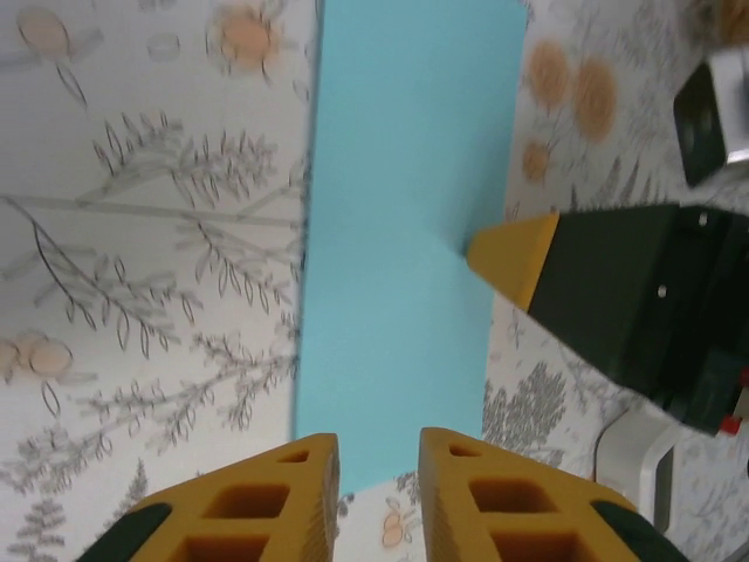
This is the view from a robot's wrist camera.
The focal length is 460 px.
Where do I need to move, side to side and up and down, to be pointing at the blue paper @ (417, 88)? Report lengths in cm. Translate 1.4 centimeters right and 6.3 centimeters up.
Please estimate how far the blue paper lies ahead of the gripper tips along its pointing axis. Report lengths in cm. The blue paper: 11.2 centimeters.
